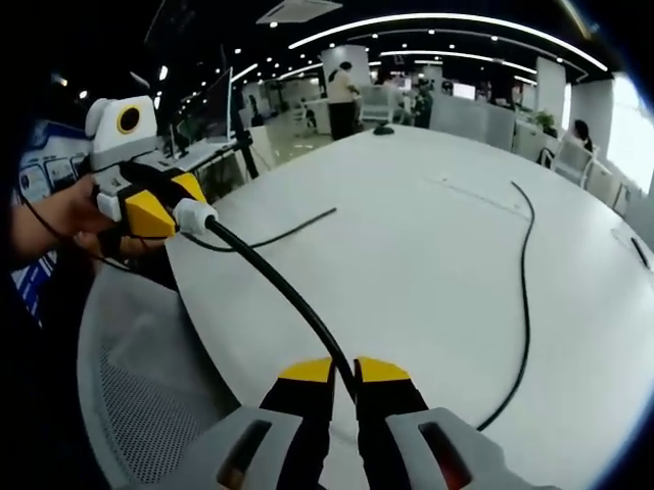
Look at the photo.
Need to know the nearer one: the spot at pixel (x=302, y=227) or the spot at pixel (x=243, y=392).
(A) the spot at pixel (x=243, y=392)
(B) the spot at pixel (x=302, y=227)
A
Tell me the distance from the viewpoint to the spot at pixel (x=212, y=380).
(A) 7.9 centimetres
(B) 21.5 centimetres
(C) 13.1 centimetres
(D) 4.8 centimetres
B
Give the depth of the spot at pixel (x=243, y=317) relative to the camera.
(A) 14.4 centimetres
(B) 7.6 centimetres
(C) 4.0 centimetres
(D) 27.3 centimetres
D
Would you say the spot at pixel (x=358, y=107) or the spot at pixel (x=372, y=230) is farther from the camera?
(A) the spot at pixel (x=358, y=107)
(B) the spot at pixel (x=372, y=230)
A
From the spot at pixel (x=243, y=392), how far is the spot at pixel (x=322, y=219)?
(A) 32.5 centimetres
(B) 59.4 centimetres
A
